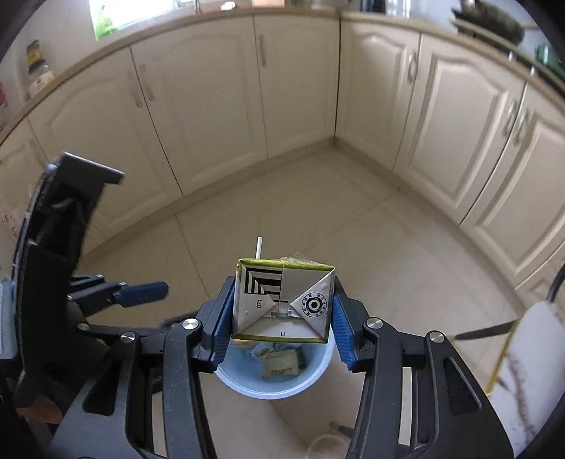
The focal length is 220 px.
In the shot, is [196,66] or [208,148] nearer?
[196,66]

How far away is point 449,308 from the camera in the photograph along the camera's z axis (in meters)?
0.484

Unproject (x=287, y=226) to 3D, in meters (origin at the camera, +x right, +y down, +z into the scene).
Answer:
(0.028, -0.001, 0.757)

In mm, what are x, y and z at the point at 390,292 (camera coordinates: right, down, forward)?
(319, 189, 553)

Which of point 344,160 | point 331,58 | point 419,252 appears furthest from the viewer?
point 344,160

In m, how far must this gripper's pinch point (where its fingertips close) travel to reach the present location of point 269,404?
0.462

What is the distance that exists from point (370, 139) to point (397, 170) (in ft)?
0.618

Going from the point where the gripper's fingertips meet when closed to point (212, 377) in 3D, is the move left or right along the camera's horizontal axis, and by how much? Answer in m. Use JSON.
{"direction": "left", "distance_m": 0.170}

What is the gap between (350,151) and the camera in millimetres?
1040

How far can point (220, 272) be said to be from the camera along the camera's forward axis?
2.138 ft

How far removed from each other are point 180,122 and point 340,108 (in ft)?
2.435

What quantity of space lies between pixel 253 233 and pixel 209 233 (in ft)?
0.529

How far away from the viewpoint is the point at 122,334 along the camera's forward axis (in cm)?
5.7

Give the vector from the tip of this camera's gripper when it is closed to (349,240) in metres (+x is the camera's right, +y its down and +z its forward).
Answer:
(0.227, 0.008, 0.559)

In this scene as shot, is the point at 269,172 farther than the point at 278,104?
Yes

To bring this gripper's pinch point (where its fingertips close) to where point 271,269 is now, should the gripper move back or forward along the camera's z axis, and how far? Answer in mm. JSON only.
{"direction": "back", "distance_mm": 33}

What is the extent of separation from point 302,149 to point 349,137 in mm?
251

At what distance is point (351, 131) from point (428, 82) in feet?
1.641

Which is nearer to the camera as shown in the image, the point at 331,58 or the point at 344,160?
the point at 331,58

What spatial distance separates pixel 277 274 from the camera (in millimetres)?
97

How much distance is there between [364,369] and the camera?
61mm

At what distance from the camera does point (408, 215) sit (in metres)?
0.738

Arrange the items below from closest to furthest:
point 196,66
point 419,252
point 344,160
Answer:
point 196,66 < point 419,252 < point 344,160

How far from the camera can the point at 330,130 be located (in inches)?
40.79

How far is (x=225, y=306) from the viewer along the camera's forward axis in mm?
87

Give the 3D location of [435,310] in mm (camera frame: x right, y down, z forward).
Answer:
(462, 246, 490)

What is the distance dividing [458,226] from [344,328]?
894 millimetres
